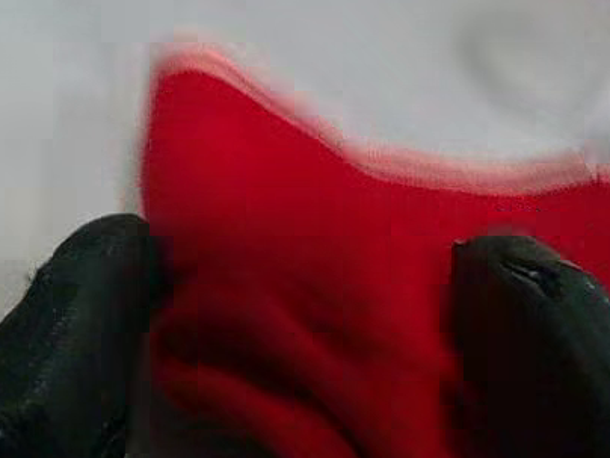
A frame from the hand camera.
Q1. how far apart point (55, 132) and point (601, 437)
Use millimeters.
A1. about 133 millimeters

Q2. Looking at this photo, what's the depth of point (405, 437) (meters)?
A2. about 0.082 meters

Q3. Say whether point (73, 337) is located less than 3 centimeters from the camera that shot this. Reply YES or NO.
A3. NO

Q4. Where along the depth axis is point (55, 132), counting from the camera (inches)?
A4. about 5.8 inches

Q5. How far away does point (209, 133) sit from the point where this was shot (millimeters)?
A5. about 118 millimeters

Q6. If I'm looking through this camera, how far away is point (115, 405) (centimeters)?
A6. about 7.4 centimeters

